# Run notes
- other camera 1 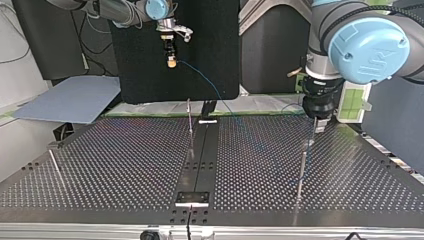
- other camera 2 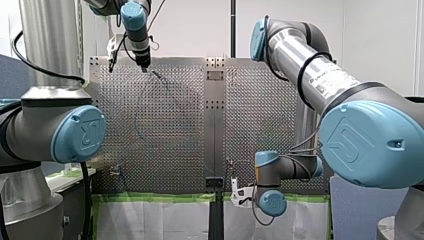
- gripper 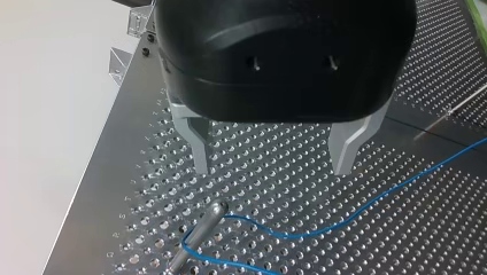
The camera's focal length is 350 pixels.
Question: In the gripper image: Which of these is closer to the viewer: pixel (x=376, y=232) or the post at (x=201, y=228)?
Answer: That's the post at (x=201, y=228).

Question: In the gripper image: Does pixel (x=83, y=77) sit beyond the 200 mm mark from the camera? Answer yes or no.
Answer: yes

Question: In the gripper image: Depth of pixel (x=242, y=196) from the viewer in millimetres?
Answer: Roughly 423 mm.

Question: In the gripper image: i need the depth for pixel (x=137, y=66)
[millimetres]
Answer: Looks like 469 mm.

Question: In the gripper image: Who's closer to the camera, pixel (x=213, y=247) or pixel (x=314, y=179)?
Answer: The closer one is pixel (x=213, y=247).

